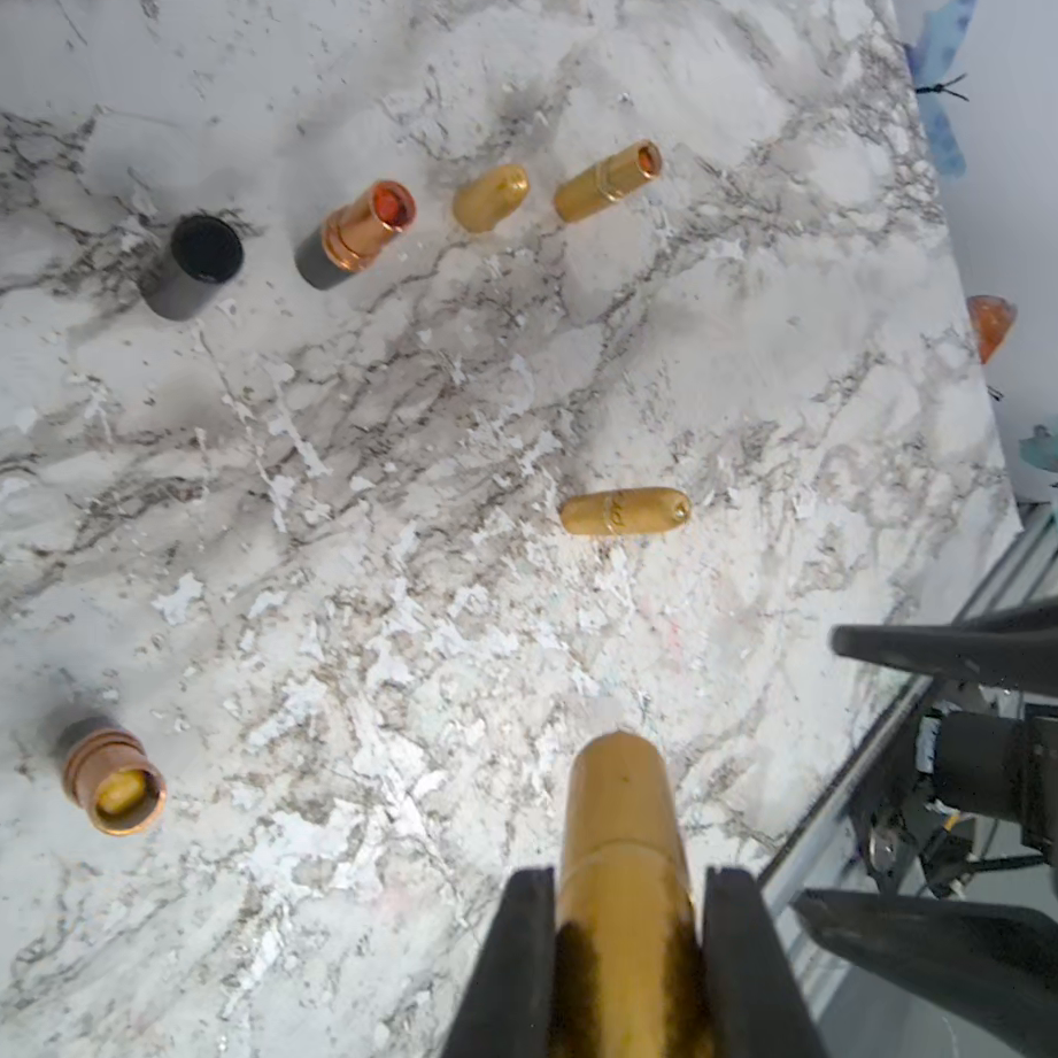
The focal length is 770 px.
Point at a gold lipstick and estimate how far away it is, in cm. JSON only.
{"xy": [605, 185], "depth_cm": 34.7}
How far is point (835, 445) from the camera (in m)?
0.514
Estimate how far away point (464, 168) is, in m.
0.341
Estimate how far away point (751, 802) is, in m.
0.433
